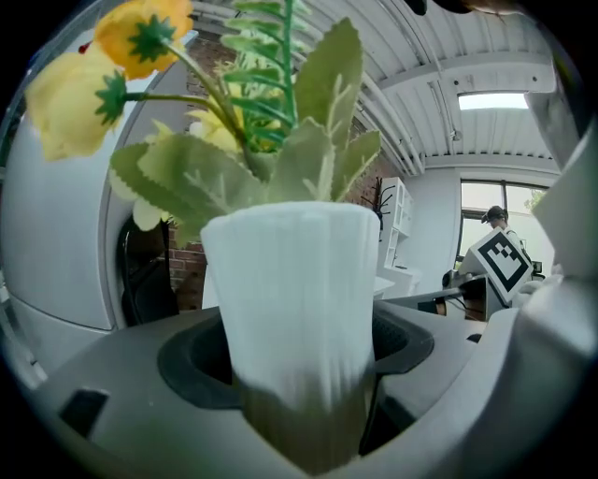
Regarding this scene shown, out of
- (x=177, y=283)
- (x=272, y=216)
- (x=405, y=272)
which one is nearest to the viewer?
(x=272, y=216)

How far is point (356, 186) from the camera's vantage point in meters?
1.549

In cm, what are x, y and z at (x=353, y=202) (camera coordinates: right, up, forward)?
(62.4, 41.0, 155.4)

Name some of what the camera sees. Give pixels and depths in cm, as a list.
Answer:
- white ribbed pot (294,300): 5.3 cm

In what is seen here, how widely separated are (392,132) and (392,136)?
0.053 metres

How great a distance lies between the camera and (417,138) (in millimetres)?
1695

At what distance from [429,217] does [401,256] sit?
90.0 centimetres

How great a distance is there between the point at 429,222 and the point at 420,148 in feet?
4.708

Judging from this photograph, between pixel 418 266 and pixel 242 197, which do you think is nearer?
pixel 242 197

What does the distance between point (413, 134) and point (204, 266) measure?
10.417 ft

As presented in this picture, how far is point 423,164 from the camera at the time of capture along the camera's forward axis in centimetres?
201.3

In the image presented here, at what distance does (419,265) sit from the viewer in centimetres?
206.5

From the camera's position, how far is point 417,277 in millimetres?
1531

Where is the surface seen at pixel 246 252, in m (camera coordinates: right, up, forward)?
(-0.021, -0.006, 0.053)

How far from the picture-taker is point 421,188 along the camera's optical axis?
7.017ft

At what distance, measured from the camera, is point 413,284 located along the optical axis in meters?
1.440

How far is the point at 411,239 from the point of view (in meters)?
2.212

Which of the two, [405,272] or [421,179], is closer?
[405,272]
